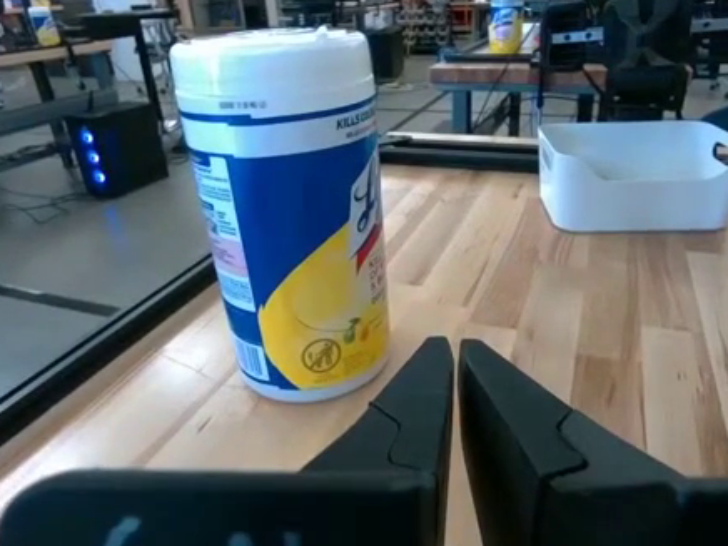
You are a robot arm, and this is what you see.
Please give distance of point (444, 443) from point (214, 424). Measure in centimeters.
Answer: Approximately 30.0cm.
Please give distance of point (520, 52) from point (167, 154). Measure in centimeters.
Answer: Approximately 350.3cm.
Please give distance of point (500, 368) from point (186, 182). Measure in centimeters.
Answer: Approximately 426.1cm.
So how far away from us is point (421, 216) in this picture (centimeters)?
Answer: Approximately 61.1cm.
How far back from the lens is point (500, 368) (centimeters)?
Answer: Approximately 8.9cm.
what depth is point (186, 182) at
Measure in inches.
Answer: Approximately 160.9in.
